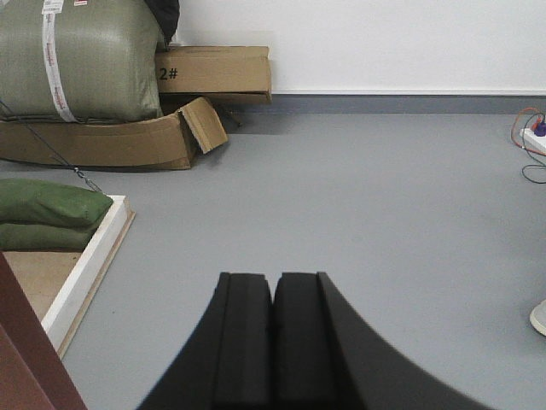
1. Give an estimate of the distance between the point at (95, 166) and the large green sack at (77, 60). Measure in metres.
My estimate is 0.48 m.
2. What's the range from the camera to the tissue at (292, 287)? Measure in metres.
I don't see the tissue anywhere in the frame.
